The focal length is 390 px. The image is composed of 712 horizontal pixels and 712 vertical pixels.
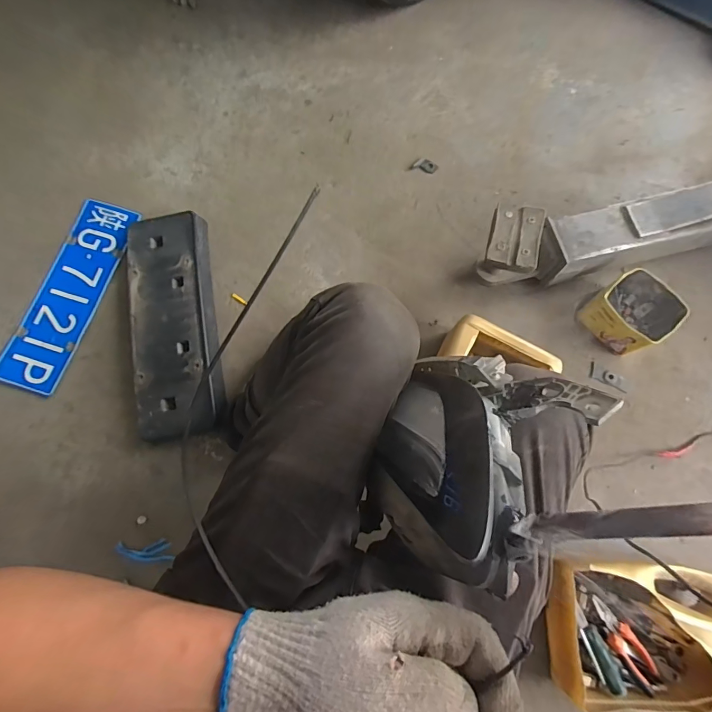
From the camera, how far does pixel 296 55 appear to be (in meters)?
0.99

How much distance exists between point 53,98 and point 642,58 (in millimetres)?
1479

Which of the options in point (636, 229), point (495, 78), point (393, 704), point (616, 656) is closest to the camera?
point (393, 704)

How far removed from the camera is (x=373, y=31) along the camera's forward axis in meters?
1.01

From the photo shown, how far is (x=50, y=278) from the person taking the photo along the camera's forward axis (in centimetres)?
84.4

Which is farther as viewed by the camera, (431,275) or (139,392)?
(431,275)

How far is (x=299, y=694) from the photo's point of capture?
7.57 inches

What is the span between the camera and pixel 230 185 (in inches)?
35.59

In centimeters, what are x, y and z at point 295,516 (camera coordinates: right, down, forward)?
(-5.3, 13.9, 34.3)

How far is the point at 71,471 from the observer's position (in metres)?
0.76

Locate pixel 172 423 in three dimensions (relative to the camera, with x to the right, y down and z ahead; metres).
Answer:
(-0.358, 0.131, 0.760)

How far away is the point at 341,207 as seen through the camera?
894 mm

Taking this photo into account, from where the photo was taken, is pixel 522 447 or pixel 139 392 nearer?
pixel 522 447

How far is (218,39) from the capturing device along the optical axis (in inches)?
39.06

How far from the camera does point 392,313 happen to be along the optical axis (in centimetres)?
38.3

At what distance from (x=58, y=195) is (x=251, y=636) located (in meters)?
1.07

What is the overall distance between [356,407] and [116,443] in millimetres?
652

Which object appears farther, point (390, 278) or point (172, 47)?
point (172, 47)

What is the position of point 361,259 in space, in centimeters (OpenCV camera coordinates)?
(1.2, -21.7, 87.2)

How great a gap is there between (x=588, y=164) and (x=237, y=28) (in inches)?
37.64

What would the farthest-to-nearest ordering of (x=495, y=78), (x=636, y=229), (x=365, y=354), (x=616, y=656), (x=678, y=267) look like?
(x=495, y=78)
(x=678, y=267)
(x=636, y=229)
(x=616, y=656)
(x=365, y=354)

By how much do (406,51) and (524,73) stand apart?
0.31m

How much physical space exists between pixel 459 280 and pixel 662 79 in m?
0.77
